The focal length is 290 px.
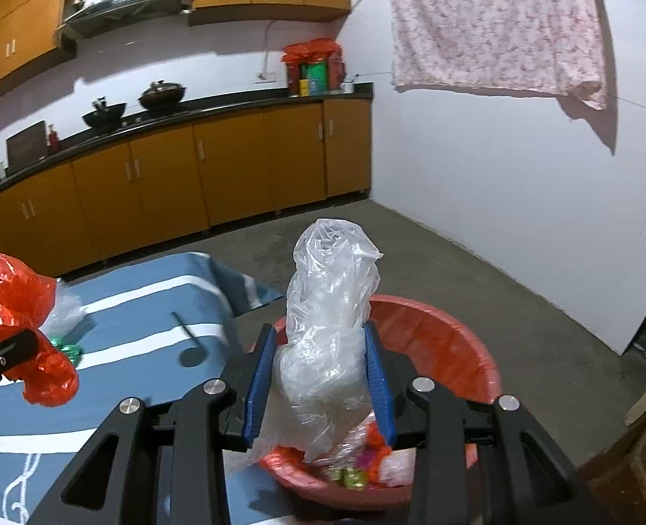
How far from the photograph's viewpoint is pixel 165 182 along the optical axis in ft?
4.662

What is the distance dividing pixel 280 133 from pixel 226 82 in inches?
28.26

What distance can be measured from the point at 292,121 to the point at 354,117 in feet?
1.449

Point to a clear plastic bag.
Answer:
(327,329)

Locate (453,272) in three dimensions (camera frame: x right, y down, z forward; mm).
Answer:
(622, 50, 1287)

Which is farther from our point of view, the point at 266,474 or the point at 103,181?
the point at 103,181

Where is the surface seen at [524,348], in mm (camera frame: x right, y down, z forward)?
(739, 316, 843)

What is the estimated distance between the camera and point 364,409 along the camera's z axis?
0.359 feet

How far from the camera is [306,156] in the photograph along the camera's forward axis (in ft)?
5.740

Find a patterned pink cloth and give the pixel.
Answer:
(494,23)

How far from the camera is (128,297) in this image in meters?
0.398

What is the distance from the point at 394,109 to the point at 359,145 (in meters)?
0.379

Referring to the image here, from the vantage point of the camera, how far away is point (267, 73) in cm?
184.5

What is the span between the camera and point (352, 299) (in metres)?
0.119

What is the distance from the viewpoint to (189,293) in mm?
407

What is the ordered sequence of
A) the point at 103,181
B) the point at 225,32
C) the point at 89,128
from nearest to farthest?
1. the point at 103,181
2. the point at 89,128
3. the point at 225,32

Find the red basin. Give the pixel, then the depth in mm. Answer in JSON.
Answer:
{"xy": [443, 352], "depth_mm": 356}

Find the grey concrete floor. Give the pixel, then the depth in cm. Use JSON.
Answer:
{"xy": [485, 282], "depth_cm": 120.5}

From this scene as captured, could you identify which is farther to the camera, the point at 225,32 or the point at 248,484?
the point at 225,32

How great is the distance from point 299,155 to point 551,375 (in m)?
1.741

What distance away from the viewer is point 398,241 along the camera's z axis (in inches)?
62.01
